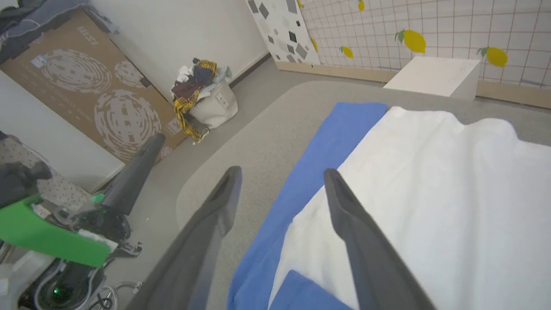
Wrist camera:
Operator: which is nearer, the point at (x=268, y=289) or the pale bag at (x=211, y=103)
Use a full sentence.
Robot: Looking at the point at (x=268, y=289) and the pale bag at (x=211, y=103), the camera sits closer to the point at (x=268, y=289).
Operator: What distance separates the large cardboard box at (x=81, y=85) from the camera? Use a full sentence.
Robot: In camera coordinates, the large cardboard box at (x=81, y=85) has a depth of 4.4 ft.
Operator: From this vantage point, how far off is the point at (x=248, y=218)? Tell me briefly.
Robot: The point at (x=248, y=218) sits 1.1 ft from the camera.
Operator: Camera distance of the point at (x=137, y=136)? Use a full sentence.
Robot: The point at (x=137, y=136) lies at roughly 5.4 ft from the camera.
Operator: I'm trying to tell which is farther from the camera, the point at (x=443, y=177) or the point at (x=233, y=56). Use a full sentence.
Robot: From the camera's viewpoint, the farther of the point at (x=443, y=177) and the point at (x=233, y=56) is the point at (x=233, y=56).
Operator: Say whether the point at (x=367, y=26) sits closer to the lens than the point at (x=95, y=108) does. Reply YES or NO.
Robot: YES
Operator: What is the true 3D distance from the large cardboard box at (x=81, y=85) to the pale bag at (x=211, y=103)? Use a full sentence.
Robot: The distance separating the large cardboard box at (x=81, y=85) and the pale bag at (x=211, y=103) is roughly 2.7 ft.
